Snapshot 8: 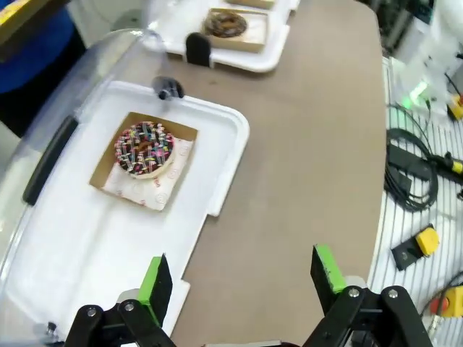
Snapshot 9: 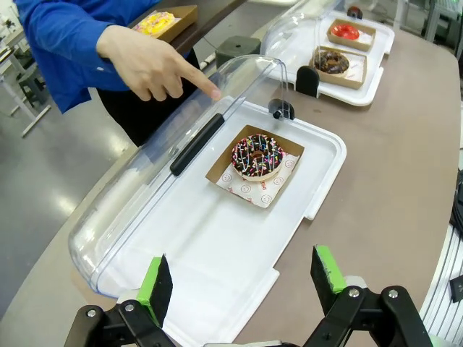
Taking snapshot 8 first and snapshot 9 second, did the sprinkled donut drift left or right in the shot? Right.
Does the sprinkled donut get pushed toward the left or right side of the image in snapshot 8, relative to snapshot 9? Left.
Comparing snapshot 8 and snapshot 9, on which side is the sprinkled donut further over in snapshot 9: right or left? Right.
